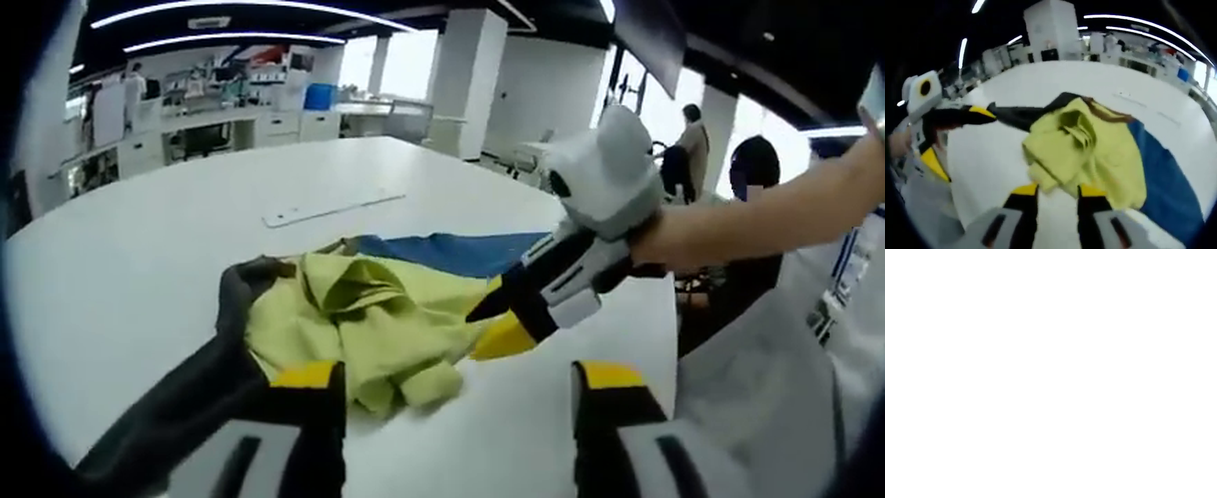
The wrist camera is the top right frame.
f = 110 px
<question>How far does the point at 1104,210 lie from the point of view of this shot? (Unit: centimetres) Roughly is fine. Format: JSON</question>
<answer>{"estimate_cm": 6}</answer>
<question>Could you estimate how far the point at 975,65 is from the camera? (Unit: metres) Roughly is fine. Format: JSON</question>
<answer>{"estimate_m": 3.32}</answer>
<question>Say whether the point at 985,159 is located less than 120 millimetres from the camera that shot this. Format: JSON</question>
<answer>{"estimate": false}</answer>
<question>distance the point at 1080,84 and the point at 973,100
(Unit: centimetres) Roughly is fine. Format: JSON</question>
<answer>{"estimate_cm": 75}</answer>
